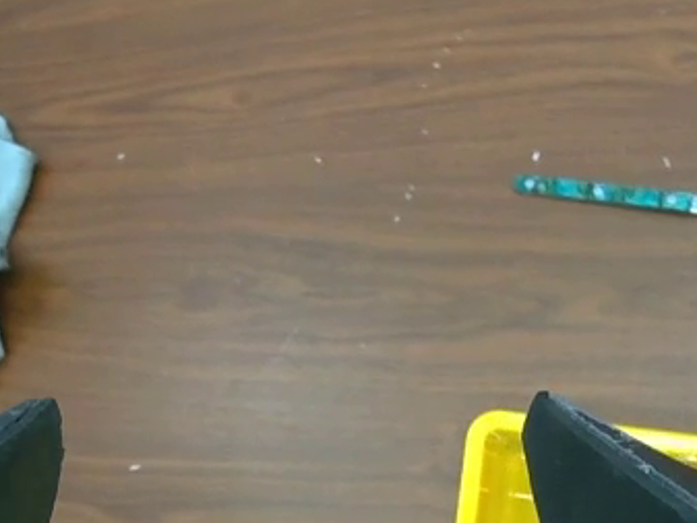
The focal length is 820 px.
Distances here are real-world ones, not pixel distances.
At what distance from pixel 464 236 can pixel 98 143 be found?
0.351 meters

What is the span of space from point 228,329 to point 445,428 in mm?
188

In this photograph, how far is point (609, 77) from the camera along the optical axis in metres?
0.594

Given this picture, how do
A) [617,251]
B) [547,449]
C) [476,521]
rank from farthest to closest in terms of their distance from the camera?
[617,251], [476,521], [547,449]

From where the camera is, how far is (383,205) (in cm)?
62.1

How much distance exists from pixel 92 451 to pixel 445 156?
0.365 meters

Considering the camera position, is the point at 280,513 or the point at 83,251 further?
the point at 83,251

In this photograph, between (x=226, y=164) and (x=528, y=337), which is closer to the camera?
(x=528, y=337)

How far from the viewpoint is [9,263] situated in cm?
72.7

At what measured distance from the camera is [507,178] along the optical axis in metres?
0.595

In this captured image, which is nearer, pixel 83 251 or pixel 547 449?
pixel 547 449

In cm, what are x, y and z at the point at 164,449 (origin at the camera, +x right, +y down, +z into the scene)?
(-14.4, 14.7, 62.1)

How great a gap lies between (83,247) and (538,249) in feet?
1.267

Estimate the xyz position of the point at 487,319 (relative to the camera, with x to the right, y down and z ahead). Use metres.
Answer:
(0.095, 0.041, 0.570)

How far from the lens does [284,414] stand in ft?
1.958

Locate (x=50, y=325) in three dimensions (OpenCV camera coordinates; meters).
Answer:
(-0.259, 0.056, 0.691)

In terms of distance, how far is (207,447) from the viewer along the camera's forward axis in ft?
1.999

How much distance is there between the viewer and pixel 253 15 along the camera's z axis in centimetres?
71.6

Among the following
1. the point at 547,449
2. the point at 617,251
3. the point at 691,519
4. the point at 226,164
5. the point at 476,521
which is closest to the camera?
the point at 691,519

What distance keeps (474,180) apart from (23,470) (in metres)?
0.508

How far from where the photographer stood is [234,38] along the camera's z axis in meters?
0.715

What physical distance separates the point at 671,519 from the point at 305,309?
0.530 metres

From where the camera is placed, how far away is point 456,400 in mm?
560
